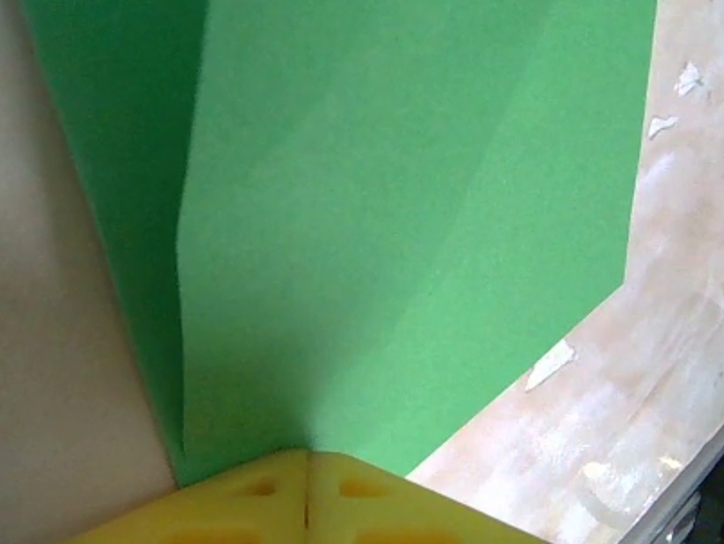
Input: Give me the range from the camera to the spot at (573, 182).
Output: The camera is 4.6 inches from the spot at (573, 182).
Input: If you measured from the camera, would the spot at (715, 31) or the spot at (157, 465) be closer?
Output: The spot at (157, 465), I think.
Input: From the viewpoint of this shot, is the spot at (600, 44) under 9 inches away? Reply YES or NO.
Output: YES
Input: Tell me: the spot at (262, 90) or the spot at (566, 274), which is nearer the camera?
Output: The spot at (262, 90) is closer to the camera.
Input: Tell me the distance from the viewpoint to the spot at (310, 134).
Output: 2.8 inches, roughly.
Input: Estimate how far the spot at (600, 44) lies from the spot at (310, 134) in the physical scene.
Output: Best guess: 2.3 inches.
